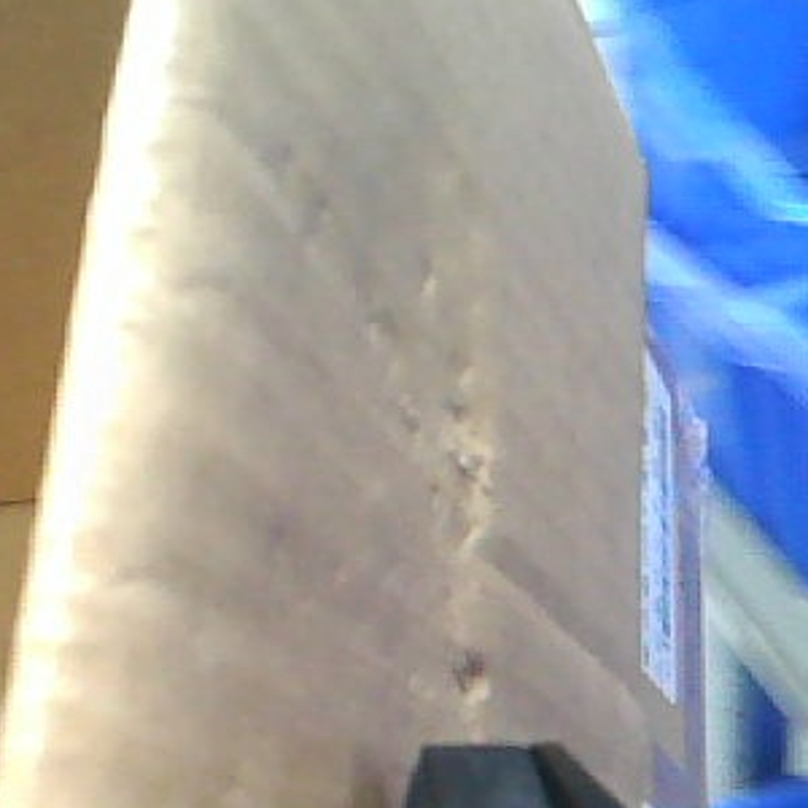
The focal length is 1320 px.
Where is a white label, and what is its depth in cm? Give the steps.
Location: (661, 583)
Opposite edges: (661, 375), (661, 688)
Apparent span = 688 − 375 = 313 px
Physical span ≈ 5.3 cm
Distance from the camera = focal length × physical span ÷ apparent span = 1320 × 5.3 ÷ 313 = 22.4 cm
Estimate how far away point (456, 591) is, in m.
0.128
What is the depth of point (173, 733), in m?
0.084
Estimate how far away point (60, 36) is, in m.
0.218
